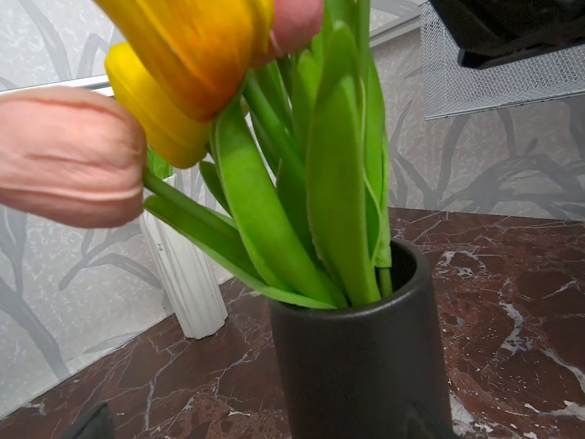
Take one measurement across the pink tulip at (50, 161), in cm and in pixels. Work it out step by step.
Actual size ≈ 3.3 cm
Edges: (35, 214), (73, 88)
Size in pixels = √((73 − 35)² + (214 − 88)²) = 132 px
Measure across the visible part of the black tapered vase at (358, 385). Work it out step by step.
Actual size ≈ 6.7 cm
Edges: (285, 398), (445, 370)
Size in pixels = √((445 − 285)² + (398 − 370)²) = 162 px
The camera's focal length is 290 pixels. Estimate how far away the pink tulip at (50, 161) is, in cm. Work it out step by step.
Depth = focal length × actual size ÷ size in pixels = 290 × 3.3 ÷ 132 = 7.2 cm
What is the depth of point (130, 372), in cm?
45.8
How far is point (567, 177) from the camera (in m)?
0.521
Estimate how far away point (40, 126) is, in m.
0.072
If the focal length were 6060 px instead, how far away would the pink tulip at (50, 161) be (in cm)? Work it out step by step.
Depth = focal length × actual size ÷ size in pixels = 6060 × 3.3 ÷ 132 = 151.5 cm
